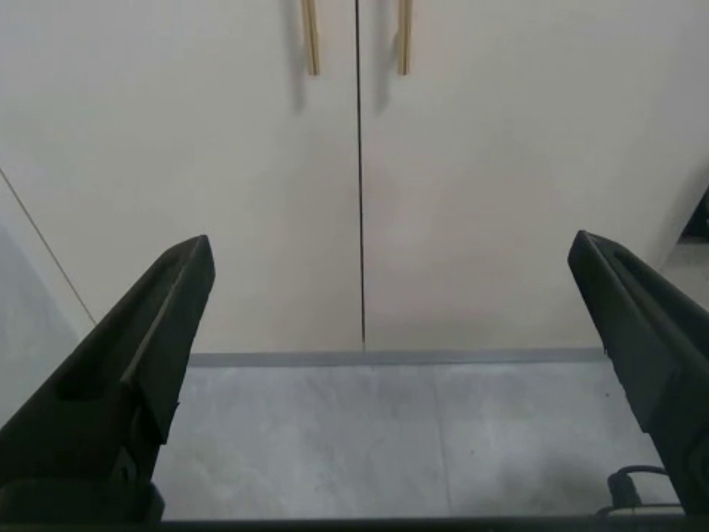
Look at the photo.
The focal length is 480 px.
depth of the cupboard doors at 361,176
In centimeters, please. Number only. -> 53.0
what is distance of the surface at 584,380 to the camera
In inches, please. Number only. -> 32.2
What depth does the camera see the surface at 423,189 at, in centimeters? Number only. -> 54.2
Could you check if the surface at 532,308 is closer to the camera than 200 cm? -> Yes.
